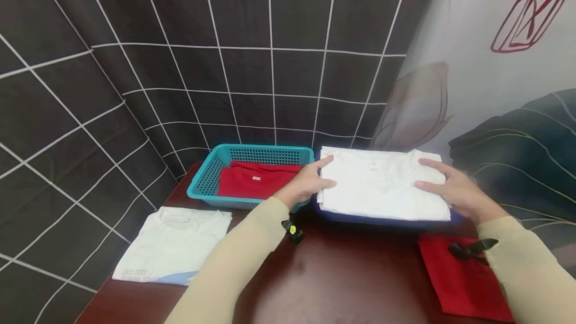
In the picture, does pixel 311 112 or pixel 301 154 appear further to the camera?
pixel 301 154

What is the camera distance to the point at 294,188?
1.469 feet

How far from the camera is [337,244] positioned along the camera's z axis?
0.569 m

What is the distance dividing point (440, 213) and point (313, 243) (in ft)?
1.010

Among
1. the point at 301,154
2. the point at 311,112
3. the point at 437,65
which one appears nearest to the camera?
the point at 437,65

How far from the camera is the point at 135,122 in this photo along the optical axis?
0.560m

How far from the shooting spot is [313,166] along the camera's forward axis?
0.495 metres

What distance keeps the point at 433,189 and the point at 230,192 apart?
1.775 feet

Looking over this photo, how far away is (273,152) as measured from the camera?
2.452ft

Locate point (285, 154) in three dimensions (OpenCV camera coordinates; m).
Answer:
(0.001, -0.028, 0.744)

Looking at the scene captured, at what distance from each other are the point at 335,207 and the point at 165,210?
498 mm

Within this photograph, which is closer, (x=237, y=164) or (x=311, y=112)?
(x=311, y=112)

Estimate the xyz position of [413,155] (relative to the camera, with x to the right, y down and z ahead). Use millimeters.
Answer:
(314, -17, 518)

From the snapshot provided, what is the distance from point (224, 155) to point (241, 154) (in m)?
0.057

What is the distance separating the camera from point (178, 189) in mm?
714

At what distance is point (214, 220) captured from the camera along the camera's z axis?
1.968ft

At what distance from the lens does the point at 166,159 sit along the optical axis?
72.1 centimetres

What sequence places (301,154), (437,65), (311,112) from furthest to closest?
(301,154)
(311,112)
(437,65)

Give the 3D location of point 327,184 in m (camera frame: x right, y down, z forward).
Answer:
(0.099, 0.059, 0.491)

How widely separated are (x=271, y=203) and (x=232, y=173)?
0.350 m

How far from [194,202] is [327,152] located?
458mm

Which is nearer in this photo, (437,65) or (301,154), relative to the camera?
(437,65)

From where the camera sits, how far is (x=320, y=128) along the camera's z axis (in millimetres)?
647
